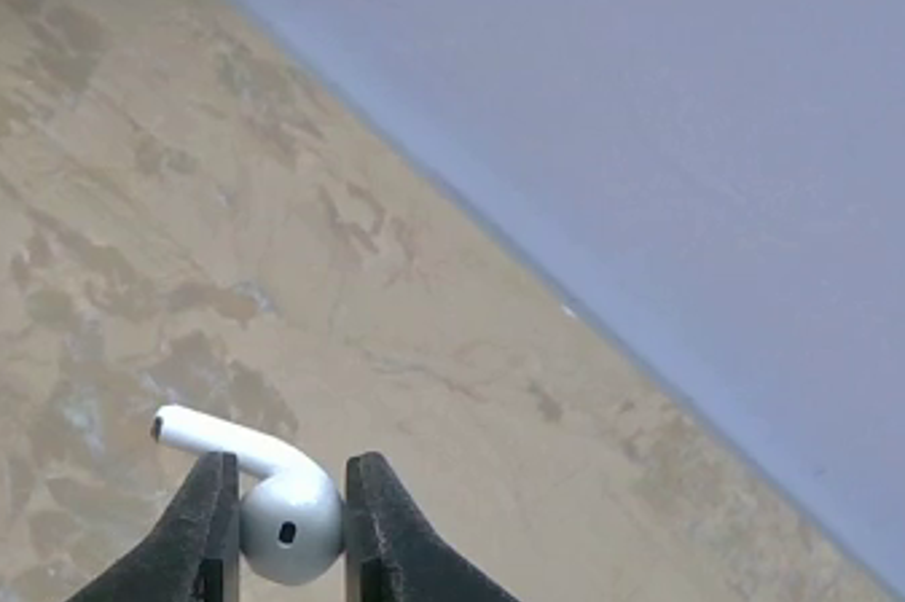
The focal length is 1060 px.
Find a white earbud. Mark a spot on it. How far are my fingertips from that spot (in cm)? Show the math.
Where the fingertips would meet: pixel (294, 476), depth ≈ 15.0 cm
White earbud: pixel (294, 511), depth ≈ 14.0 cm
Ahead = object depth − fingertip depth = 14.0 − 15.0 = -1.0 cm
Right of the fingertips ≈ 0.0 cm
Down from the fingertips ≈ 0.4 cm
Straight-line distance = √(ahead² + right² + down²) = √((-1.0)² + 0.0² + 0.4²) = 1.1 cm
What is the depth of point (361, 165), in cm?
52.0
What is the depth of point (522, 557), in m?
0.456
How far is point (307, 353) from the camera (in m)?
0.443
